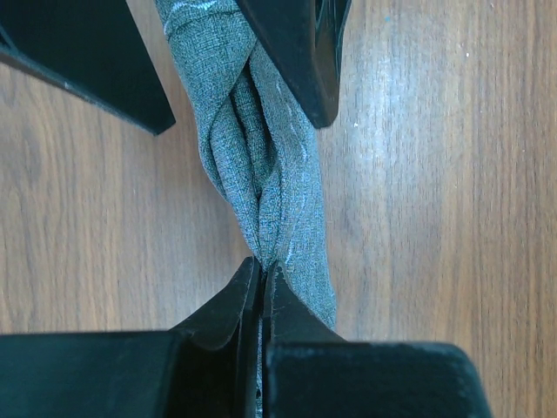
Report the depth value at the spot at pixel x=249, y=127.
The spot at pixel x=249, y=127 lies at roughly 5.7 inches from the camera.
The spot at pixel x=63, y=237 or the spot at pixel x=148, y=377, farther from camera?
Checking the spot at pixel x=63, y=237 against the spot at pixel x=148, y=377, the farther from the camera turns out to be the spot at pixel x=63, y=237.
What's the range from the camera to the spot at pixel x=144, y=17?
From the viewpoint of this photo, the spot at pixel x=144, y=17 is 8.1 inches away.
